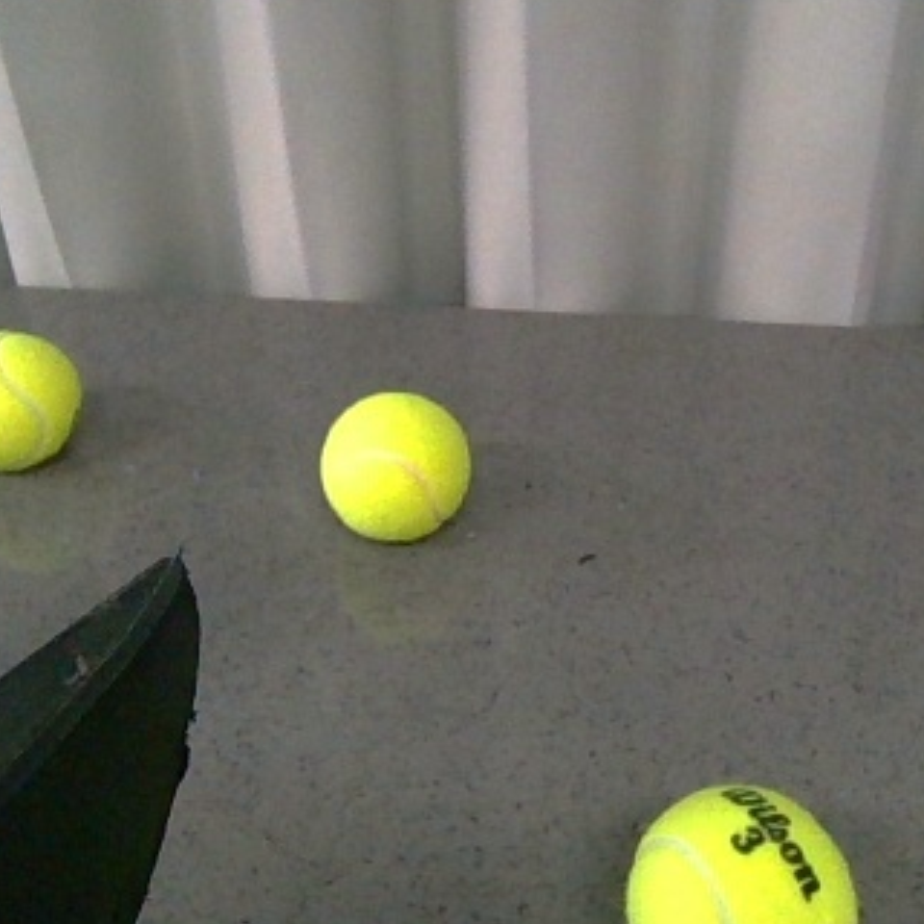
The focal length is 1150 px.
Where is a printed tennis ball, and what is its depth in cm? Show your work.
Location: (740, 882)
Opposite edges: (628, 902), (856, 902)
Span in the image = 856 - 628 = 228 px
True span ~ 6.4 cm
Distance = focal length * true span / span in the image = 1150 * 6.4 / 228 = 32.3 cm
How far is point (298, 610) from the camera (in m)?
0.492
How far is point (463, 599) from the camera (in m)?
0.500
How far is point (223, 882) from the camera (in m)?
0.381
